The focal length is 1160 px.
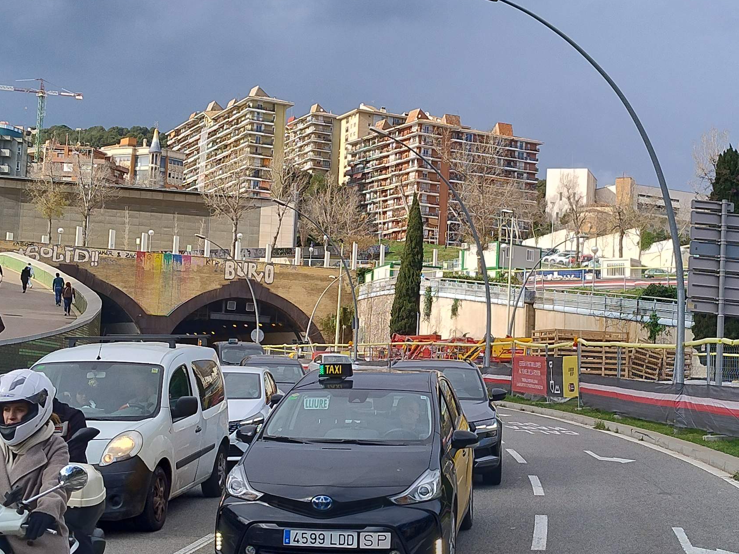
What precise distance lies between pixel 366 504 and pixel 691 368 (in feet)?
125

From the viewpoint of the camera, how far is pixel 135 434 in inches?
417

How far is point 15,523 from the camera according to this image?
4734mm

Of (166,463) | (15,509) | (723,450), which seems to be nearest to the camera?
(15,509)

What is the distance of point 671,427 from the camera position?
76.7 feet

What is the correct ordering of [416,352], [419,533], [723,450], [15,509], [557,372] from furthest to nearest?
[416,352], [557,372], [723,450], [419,533], [15,509]

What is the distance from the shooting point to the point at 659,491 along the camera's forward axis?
1390 centimetres

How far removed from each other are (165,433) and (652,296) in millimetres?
50969

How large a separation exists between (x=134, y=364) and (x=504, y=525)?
4036mm

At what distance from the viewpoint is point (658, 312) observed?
2065 inches

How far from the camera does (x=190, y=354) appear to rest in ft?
42.2

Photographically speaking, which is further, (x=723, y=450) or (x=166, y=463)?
(x=723, y=450)

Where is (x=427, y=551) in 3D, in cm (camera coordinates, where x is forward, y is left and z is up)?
(793, -40, -189)

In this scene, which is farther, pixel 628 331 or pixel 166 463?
pixel 628 331

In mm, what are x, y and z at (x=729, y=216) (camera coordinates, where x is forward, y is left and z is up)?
(22691, -7109, 1202)

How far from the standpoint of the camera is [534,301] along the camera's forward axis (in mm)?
58498

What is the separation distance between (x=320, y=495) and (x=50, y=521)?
10.9ft

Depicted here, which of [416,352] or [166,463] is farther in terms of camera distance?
[416,352]

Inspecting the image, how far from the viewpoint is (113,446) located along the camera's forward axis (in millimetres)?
10351

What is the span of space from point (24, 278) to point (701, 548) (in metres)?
69.3

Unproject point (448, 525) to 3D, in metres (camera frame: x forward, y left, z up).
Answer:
(8.34, -0.57, -1.80)

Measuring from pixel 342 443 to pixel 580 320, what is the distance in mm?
49466

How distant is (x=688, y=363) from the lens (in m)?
44.2
